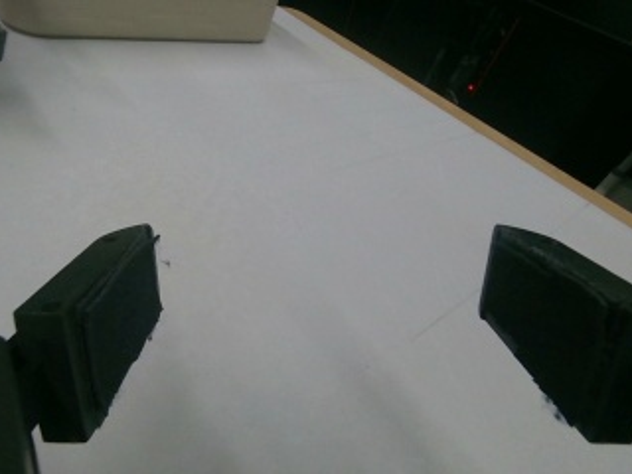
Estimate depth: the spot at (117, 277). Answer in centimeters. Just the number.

7

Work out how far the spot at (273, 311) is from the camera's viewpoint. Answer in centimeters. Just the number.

19

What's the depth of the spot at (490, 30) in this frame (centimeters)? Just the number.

184

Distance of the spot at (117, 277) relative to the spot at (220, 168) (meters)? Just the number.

0.19

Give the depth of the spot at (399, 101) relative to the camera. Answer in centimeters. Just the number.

44

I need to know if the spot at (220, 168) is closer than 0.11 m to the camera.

No

